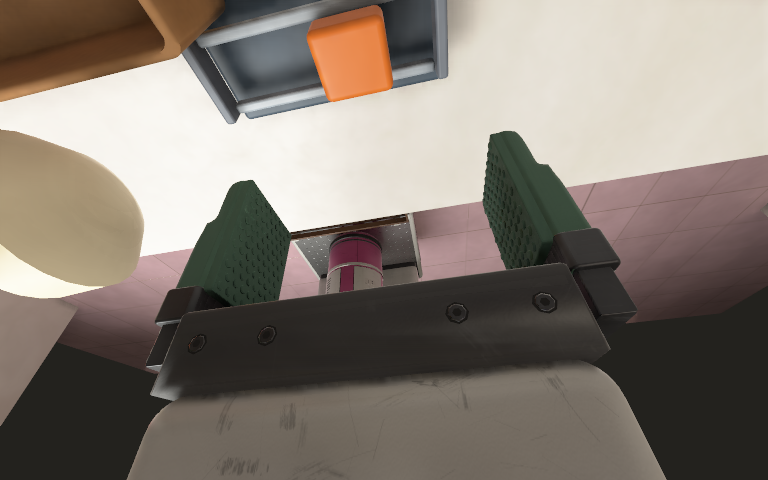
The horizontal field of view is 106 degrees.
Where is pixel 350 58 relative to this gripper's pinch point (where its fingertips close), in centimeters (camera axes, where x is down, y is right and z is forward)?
(-12.1, -2.2, 10.0)

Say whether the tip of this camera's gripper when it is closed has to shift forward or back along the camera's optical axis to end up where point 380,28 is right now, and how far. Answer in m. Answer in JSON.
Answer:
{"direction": "forward", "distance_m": 0.086}

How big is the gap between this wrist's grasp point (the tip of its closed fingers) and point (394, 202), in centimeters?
32.7

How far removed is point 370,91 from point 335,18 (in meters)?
0.056

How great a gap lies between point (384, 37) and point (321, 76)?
0.058 meters

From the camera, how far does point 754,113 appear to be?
1.186ft

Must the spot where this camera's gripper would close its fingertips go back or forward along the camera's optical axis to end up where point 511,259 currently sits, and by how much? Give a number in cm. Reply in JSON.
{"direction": "back", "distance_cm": 2.5}

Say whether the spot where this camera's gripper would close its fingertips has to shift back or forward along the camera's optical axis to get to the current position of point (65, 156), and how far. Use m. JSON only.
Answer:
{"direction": "forward", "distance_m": 0.034}

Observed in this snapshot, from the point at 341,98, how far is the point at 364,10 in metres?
0.065

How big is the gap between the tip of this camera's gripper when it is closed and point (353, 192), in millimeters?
312

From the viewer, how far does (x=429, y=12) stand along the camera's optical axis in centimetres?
26.0

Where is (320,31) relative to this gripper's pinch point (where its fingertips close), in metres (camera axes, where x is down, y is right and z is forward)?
(-0.133, -0.043, 0.087)

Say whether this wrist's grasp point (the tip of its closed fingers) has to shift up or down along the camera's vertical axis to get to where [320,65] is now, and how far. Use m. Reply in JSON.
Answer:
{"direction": "up", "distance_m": 0.118}

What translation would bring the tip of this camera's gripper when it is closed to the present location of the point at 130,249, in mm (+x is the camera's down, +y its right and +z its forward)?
(27, -158, 57)

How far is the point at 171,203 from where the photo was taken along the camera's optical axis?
437mm

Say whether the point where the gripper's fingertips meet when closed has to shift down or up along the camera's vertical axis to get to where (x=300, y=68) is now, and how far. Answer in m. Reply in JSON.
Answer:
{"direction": "up", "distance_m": 0.150}

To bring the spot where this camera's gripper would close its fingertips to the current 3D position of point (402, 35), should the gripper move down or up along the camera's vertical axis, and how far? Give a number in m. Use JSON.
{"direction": "up", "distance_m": 0.170}

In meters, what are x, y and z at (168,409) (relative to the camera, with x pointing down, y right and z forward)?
(0.036, -0.045, 0.062)

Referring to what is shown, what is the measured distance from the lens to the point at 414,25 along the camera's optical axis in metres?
0.267

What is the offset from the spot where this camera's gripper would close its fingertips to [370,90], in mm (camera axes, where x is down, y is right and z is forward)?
(-106, -8, 120)
